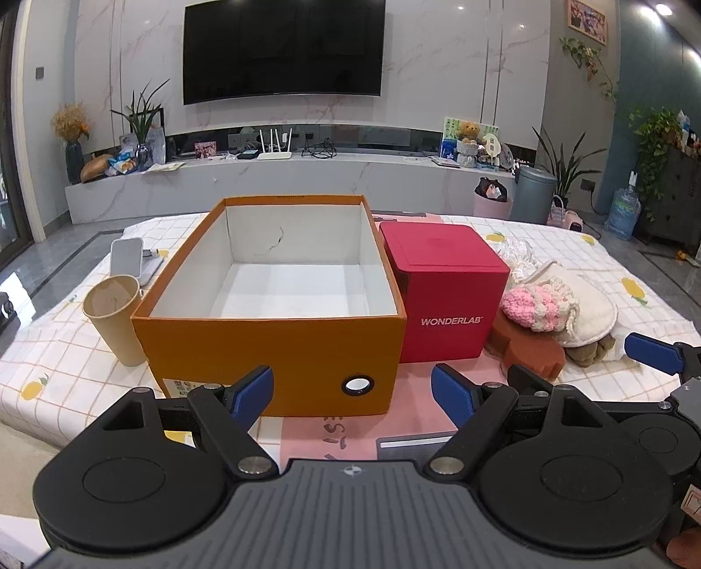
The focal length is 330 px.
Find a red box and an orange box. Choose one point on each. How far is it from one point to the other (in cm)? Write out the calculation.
Red box: at (451, 279), depth ≈ 28.4 cm
Orange box: at (285, 283), depth ≈ 45.5 cm
Offset across the image ≈ 18.2 cm
Depth offset = 45.5 - 28.4 = 17.1 cm
Straight-line distance = √(offset across the image² + depth offset²) = √(18.2² + 17.1²) = 25.0 cm
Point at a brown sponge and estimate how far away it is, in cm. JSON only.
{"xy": [512, 342], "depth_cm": 32.0}
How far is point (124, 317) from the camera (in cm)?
26.1
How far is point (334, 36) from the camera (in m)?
1.389
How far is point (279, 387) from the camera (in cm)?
25.0
